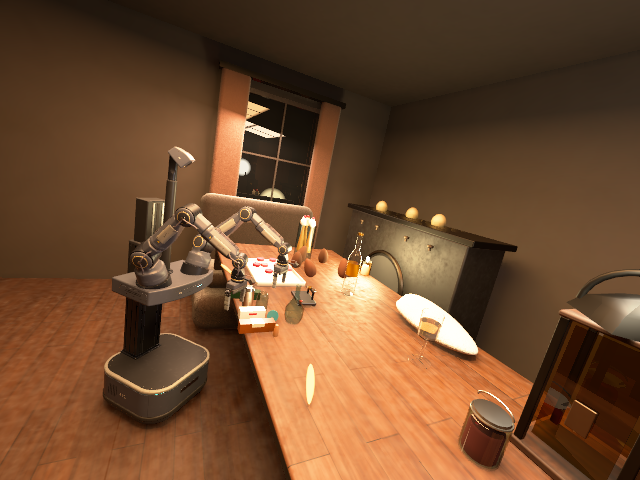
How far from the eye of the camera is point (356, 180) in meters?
4.106

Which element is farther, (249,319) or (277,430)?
(249,319)

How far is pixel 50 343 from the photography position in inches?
79.96

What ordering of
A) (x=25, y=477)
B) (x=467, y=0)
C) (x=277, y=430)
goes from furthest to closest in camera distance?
(x=467, y=0)
(x=25, y=477)
(x=277, y=430)

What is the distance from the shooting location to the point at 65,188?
277.0cm

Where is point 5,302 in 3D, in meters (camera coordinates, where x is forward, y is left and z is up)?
(2.386, 2.669, -0.530)

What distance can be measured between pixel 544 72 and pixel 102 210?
14.097 ft

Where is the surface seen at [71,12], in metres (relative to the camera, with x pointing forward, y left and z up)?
(2.469, 2.182, 1.997)

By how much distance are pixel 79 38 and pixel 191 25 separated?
97.7cm

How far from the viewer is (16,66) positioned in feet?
7.937

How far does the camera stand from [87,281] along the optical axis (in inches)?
117.67

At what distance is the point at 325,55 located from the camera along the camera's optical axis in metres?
2.794

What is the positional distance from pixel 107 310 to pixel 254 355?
215.4 centimetres

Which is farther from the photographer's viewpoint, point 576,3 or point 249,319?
point 576,3

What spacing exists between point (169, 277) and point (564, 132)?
2.926 meters

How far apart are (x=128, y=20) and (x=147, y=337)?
289.8 centimetres

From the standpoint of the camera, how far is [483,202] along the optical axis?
2681 millimetres

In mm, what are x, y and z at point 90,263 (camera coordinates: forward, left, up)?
(3022, 2466, -253)

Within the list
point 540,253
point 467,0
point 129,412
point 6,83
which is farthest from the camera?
point 6,83

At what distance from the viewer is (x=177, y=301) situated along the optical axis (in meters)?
2.941

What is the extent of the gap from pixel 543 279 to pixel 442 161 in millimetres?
1567

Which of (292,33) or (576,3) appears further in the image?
(292,33)

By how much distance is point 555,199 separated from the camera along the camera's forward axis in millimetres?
2166
